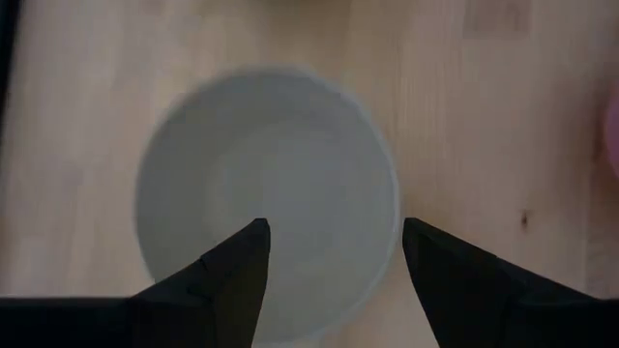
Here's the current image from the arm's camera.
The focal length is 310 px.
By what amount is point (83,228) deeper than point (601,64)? 7.9 centimeters
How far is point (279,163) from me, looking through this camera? 25.0 centimeters
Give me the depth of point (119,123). 29.1 centimeters
